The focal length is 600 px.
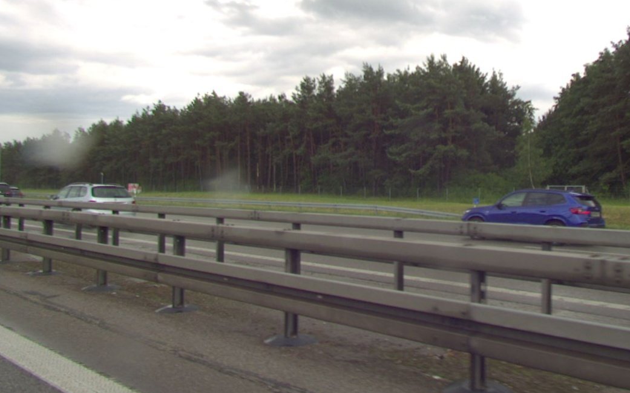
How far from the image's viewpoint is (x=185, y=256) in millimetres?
12963

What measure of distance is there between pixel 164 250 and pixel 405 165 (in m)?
46.4

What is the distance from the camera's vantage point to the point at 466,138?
56.3m

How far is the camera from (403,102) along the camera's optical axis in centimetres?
6407

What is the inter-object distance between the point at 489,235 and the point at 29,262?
915 cm

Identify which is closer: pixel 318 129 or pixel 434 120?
pixel 434 120

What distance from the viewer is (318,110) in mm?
68339

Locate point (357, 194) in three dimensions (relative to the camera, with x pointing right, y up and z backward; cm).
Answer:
(496, 19, -6724)

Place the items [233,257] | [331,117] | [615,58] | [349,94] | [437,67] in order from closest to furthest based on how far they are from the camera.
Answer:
[233,257] < [615,58] < [437,67] < [349,94] < [331,117]

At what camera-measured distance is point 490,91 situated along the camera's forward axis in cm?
6808

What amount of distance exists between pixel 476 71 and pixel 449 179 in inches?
809

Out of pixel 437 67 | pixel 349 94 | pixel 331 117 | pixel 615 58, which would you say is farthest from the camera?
pixel 331 117

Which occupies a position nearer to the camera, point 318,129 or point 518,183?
point 518,183

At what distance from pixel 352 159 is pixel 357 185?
13.6m

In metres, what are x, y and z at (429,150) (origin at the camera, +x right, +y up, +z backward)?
(10.96, 4.26, -56.21)

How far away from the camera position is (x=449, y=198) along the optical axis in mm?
53434

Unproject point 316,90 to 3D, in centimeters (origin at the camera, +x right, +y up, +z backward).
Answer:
(32, 1268, -7391)

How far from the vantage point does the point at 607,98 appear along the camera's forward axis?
48340 millimetres

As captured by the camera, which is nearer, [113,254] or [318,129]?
[113,254]

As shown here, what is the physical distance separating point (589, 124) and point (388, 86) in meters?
21.4

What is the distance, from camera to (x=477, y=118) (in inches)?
2224

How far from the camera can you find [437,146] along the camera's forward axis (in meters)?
58.5

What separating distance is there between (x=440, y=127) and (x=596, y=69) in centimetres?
1651
